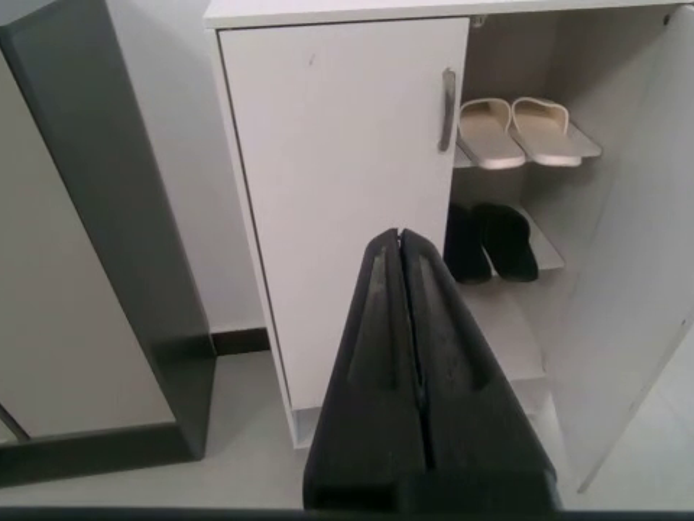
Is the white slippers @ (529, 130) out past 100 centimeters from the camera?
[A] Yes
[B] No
B
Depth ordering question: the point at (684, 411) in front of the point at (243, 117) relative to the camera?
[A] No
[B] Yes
A
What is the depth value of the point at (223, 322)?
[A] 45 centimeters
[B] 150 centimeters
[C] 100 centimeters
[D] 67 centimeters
C
